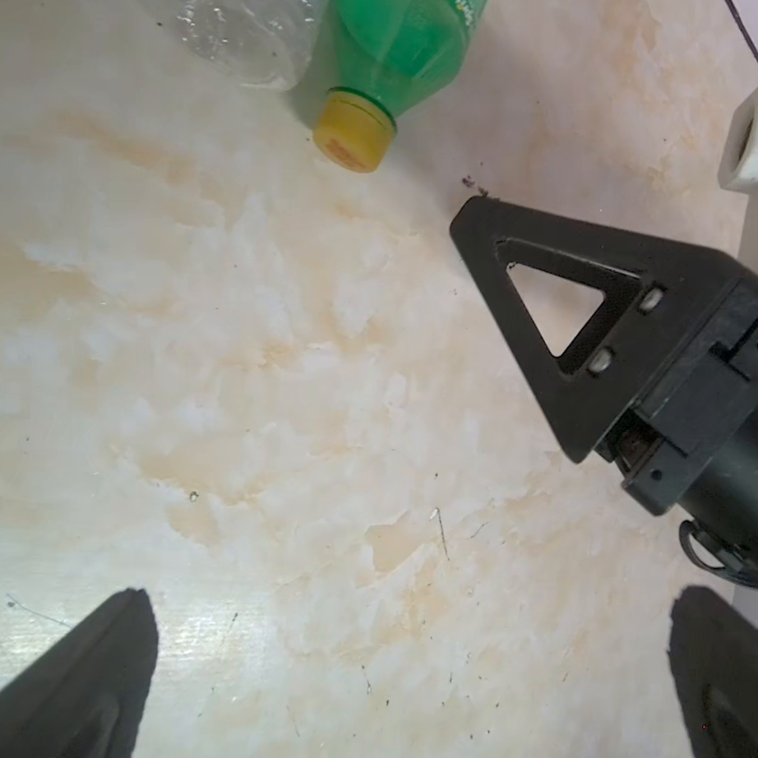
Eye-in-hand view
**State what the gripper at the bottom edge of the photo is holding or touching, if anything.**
The gripper isn't holding anything.

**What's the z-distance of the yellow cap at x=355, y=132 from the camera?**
21.9 cm.

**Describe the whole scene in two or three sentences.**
The view looks down on a cream and tan marbled surface scattered with small specks of debris. A green bottle with a yellow cap lies at the top beside a clear plastic object, and a black device with a triangular, hollow end reaches in from the right. Two dark gripper fingers show at the bottom corners.

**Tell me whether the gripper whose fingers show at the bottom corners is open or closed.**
The gripper is open, with its two fingers spread wide apart.

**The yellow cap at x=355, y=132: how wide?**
2.8 cm.

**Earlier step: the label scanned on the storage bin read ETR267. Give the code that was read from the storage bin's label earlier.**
ETR267

